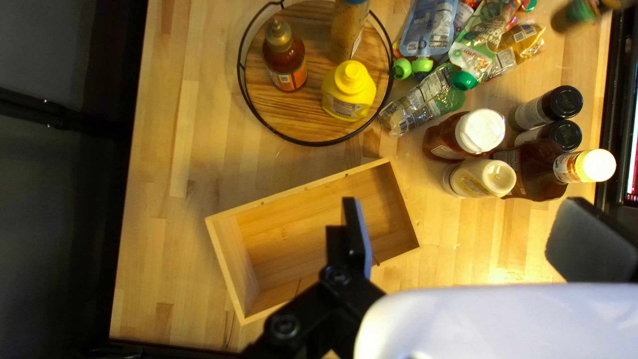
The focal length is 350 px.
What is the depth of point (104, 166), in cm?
74.6
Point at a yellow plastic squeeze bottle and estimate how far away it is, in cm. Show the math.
Pixel: (349, 89)
Edge pixels: (322, 81), (374, 98)
Span in the image = sqrt((374 - 322)^2 + (98 - 81)^2) = 55 px
Real span: about 6.9 cm
Distance = focal length * real span / span in the image = 350 * 6.9 / 55 = 43.9 cm
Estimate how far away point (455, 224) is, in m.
0.57
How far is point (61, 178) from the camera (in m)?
0.64
